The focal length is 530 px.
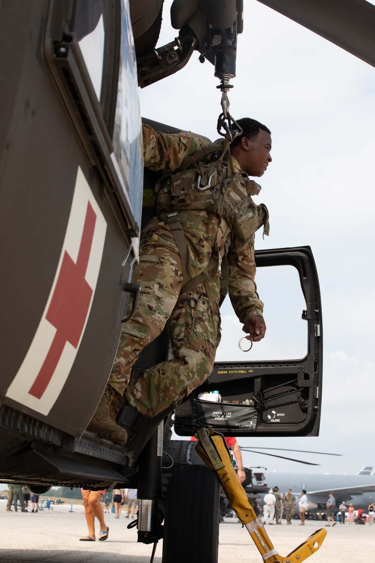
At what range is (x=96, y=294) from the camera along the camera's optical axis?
130cm

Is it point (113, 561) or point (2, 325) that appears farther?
point (113, 561)

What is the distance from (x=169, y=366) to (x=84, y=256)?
1.60 m

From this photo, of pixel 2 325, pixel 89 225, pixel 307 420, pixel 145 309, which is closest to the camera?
pixel 2 325

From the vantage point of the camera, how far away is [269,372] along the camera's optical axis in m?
4.23

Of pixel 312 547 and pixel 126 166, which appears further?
pixel 312 547

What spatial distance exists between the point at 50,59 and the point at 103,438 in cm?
146

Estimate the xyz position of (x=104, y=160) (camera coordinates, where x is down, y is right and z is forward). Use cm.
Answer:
(-27, -19, 120)

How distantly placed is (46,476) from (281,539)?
6.51 meters

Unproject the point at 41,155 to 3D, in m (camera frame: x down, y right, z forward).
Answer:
(-0.21, -0.24, 0.89)

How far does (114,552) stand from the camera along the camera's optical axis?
461 cm

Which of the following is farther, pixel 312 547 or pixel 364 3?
pixel 312 547

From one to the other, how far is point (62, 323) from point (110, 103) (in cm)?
54

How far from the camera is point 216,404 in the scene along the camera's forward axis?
166 inches

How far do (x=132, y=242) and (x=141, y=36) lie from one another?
1.70 m

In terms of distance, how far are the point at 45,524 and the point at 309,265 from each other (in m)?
6.40

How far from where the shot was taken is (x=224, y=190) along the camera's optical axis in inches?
118

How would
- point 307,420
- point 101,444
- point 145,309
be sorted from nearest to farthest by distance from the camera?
point 101,444 < point 145,309 < point 307,420

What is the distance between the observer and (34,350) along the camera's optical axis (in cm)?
100

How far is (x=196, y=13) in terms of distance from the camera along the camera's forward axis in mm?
2793

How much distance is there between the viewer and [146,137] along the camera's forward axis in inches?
108

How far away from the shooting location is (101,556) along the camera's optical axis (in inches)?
162

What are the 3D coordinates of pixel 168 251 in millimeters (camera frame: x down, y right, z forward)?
(-158, -99, 2770)
